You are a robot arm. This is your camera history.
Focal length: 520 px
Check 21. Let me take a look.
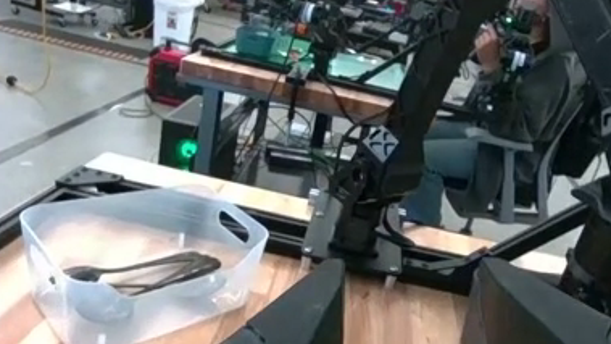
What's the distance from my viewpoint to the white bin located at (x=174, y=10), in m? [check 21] about 4.76 m
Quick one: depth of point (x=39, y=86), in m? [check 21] about 3.83 m
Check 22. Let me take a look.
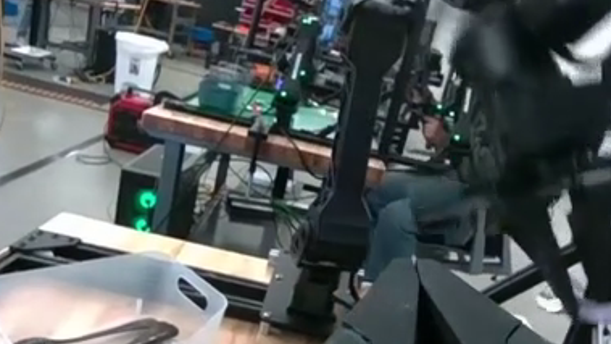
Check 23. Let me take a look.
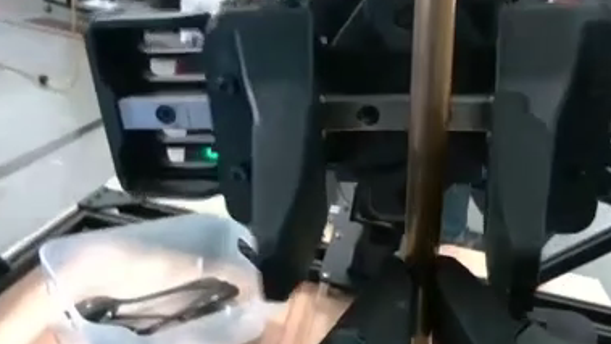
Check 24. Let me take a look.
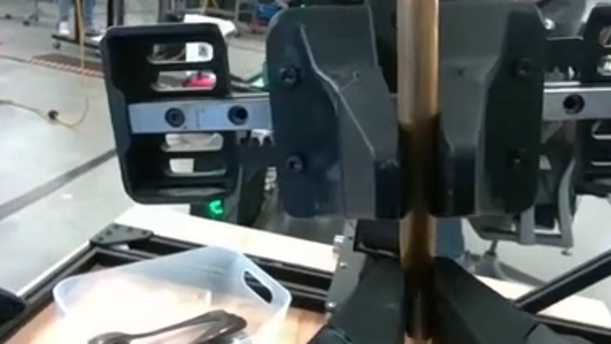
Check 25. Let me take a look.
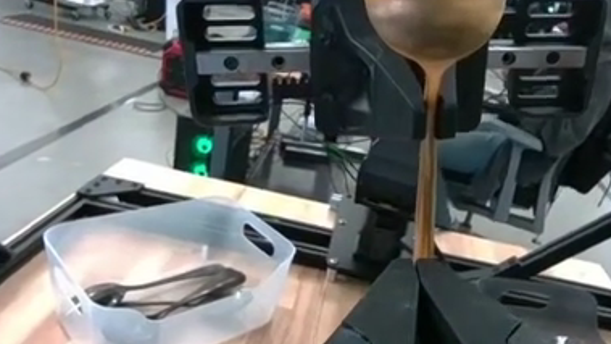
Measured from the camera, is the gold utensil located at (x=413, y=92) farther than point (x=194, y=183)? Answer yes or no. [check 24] no
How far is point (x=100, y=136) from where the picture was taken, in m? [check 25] about 3.17 m
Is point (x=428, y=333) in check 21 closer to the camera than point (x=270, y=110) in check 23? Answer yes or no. no
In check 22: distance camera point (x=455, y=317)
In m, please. about 0.07 m
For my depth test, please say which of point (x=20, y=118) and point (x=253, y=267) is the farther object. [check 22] point (x=20, y=118)
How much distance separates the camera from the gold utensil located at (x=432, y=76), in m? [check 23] about 0.10 m
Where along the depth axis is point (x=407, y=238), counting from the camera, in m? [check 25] about 0.63 m
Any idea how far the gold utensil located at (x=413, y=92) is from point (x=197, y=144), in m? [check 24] about 0.10 m
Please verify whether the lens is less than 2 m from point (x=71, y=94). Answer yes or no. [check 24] no
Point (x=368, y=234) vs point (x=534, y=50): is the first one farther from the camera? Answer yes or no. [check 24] yes
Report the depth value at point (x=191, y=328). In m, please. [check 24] about 0.59 m
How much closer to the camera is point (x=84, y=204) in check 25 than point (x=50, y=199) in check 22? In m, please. 2.25 m
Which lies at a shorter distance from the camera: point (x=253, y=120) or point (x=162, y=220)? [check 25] point (x=253, y=120)
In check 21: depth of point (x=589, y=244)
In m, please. about 0.41 m
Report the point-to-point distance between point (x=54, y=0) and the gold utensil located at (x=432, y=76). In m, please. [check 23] about 6.27 m
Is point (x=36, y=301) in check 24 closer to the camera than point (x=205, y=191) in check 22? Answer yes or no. yes
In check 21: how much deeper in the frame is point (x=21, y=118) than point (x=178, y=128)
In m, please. about 1.05 m
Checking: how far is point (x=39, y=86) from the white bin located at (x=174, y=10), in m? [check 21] about 1.42 m
